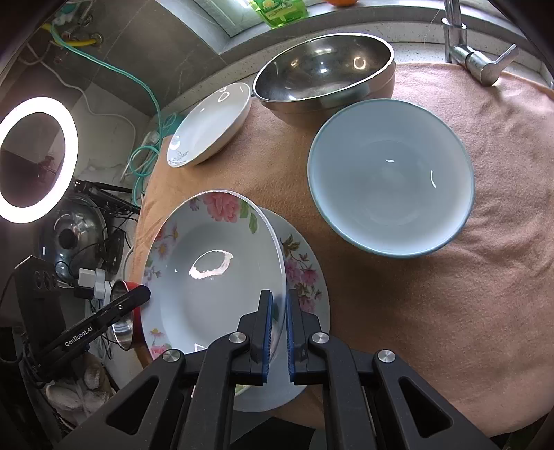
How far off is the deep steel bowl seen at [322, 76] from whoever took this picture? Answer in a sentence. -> That's 7.1 inches.
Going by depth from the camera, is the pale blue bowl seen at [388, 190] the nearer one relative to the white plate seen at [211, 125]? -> yes
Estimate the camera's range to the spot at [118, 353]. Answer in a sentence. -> That's 15.8 inches.
